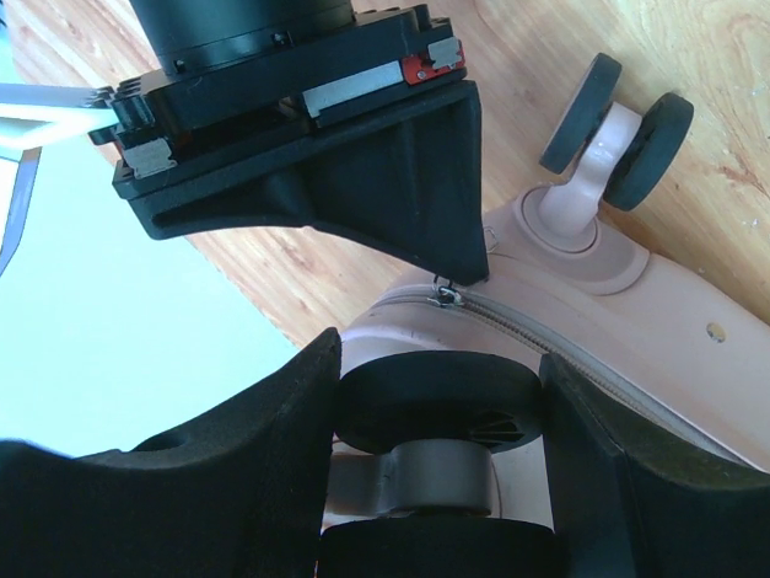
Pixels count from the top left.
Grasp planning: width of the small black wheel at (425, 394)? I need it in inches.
0.8 in or so.
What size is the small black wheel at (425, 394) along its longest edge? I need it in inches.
I'd guess 1.9 in.
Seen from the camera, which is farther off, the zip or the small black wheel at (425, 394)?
The zip.
